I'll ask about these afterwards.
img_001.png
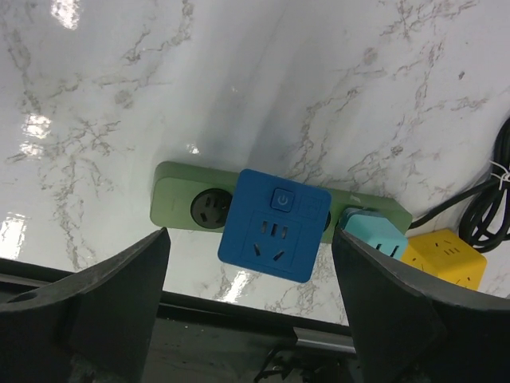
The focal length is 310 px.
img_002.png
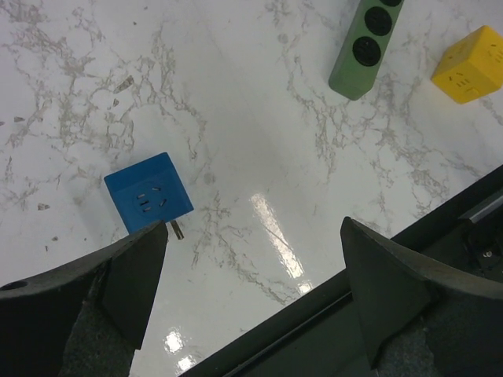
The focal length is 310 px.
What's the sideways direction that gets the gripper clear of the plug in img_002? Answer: right
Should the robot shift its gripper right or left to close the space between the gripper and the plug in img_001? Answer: right
